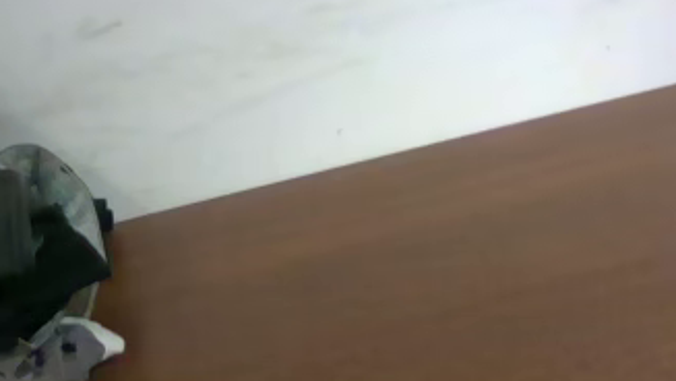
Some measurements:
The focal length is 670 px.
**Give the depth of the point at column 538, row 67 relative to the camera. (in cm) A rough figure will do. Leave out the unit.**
67

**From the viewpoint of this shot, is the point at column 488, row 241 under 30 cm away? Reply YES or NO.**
NO.

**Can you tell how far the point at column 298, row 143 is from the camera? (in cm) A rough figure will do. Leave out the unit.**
64

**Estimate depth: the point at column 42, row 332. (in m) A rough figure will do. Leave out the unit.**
0.37

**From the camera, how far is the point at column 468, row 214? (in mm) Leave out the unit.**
532

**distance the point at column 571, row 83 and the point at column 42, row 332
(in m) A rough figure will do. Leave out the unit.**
0.53

